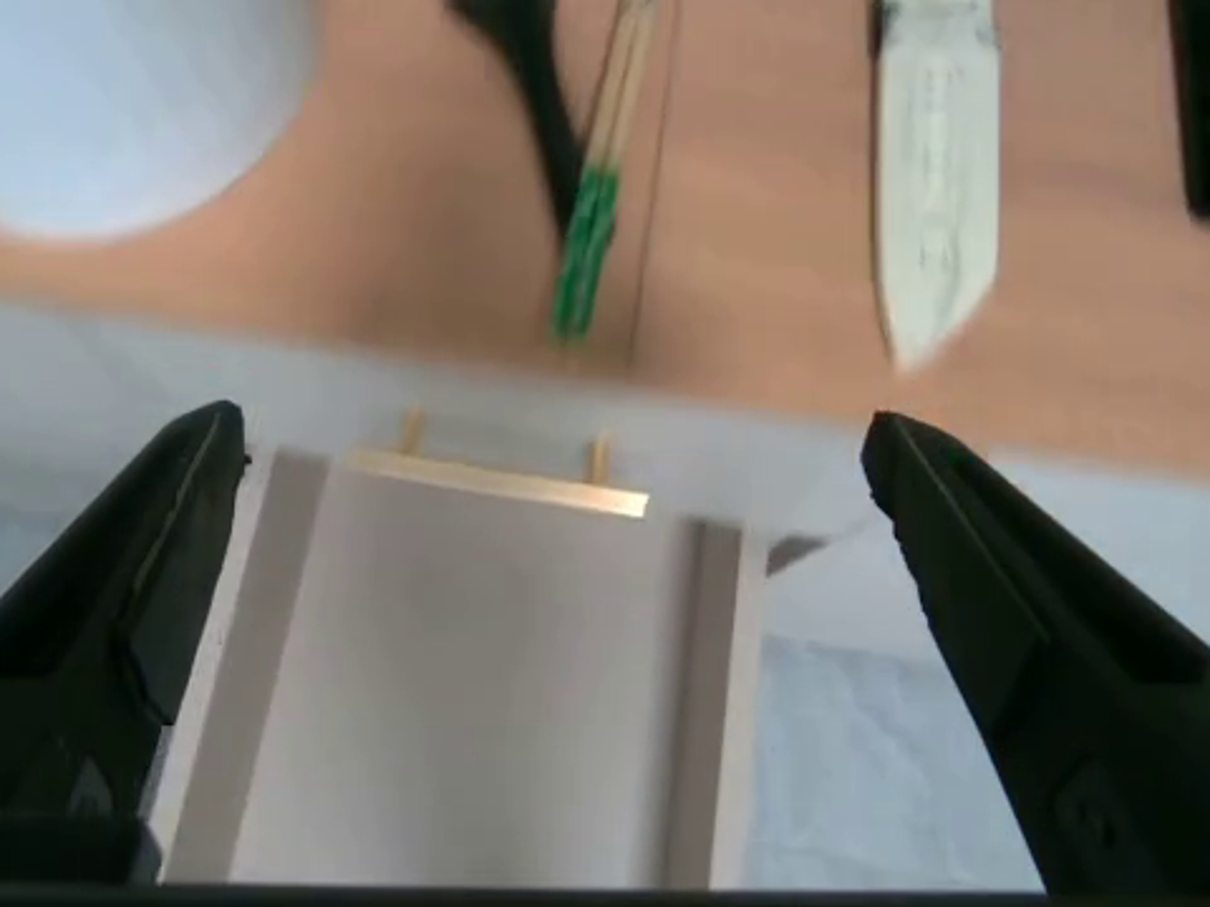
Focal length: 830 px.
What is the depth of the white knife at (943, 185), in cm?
33.6
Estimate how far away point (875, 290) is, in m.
0.307
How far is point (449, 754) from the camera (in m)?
0.632
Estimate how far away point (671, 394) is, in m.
0.292
